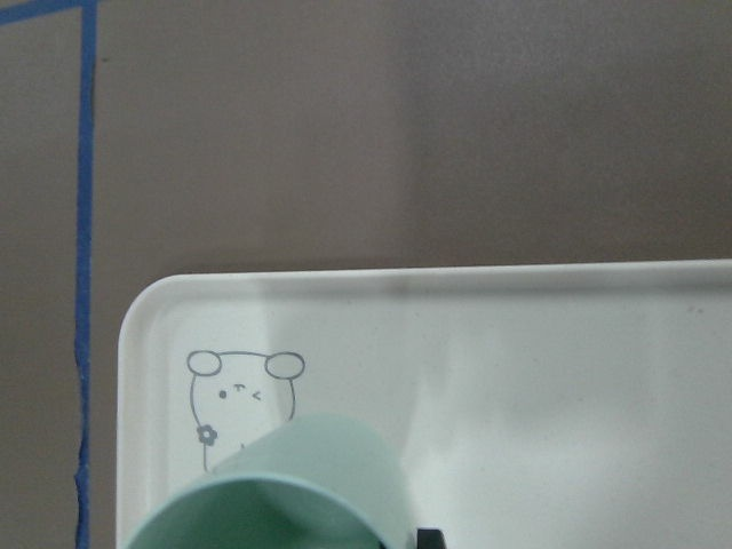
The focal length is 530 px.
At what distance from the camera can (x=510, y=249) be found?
0.21m

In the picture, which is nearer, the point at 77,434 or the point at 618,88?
the point at 618,88

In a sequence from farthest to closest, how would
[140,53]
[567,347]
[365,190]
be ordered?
[140,53], [365,190], [567,347]

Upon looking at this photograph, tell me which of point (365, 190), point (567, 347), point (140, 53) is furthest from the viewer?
point (140, 53)

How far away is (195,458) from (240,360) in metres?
0.05

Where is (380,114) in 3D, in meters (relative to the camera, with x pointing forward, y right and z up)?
(0.220, 0.006, 0.066)

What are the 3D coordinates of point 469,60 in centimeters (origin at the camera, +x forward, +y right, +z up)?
(21.0, 4.1, 8.5)

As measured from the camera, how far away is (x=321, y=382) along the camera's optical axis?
0.723 ft

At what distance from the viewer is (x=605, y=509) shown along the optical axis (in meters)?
0.19

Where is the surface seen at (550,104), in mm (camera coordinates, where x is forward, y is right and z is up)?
(203, 71, 65)

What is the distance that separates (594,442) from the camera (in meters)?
0.19

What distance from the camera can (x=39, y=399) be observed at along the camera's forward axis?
264 mm

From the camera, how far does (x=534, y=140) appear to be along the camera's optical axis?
0.20m

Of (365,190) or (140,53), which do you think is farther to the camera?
(140,53)

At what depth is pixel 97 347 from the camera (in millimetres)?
255

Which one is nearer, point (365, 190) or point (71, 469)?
point (365, 190)

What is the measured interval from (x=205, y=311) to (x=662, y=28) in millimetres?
214

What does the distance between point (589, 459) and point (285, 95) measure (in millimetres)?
191

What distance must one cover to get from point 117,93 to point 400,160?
0.475ft

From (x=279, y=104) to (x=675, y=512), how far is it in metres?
0.22

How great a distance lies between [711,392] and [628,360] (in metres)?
0.03

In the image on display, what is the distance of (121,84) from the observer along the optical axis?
0.831 ft

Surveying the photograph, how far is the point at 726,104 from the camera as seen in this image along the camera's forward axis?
188 mm
